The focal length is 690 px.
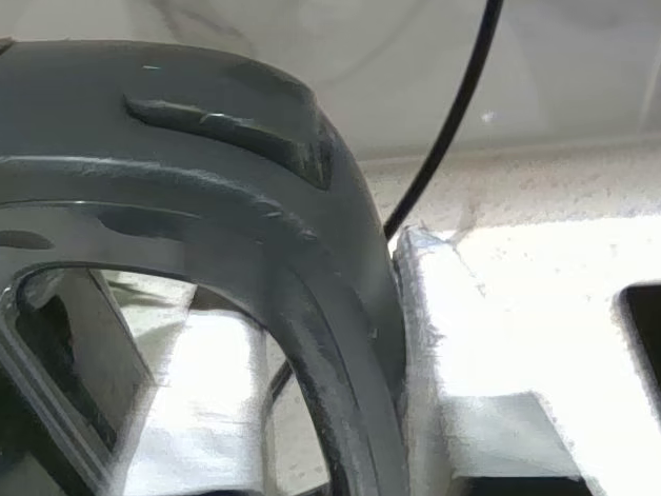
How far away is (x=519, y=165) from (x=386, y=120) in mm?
80

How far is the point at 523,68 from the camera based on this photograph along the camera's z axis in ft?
1.165

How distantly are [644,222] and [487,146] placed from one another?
3.82 inches

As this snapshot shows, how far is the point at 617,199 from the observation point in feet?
1.292

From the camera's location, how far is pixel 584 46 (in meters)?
0.349

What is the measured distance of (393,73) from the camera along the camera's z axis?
0.355 meters

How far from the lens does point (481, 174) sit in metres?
0.396

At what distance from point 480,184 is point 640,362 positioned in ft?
0.414

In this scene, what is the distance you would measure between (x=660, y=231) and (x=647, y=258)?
0.021 meters

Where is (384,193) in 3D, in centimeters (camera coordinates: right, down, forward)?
(3.0, -3.1, 40.4)

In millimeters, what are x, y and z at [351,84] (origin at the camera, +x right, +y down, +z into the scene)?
(9, -83, 359)

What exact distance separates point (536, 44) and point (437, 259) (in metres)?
0.267

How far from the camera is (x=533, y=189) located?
39.6 centimetres

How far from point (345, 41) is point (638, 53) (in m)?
0.142

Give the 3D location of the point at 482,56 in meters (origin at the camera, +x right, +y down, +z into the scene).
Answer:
(0.062, -0.079, 0.298)

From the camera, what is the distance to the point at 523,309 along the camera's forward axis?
36.8 cm

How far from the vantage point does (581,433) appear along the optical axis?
31.4cm

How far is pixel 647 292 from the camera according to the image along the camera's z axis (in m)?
0.366
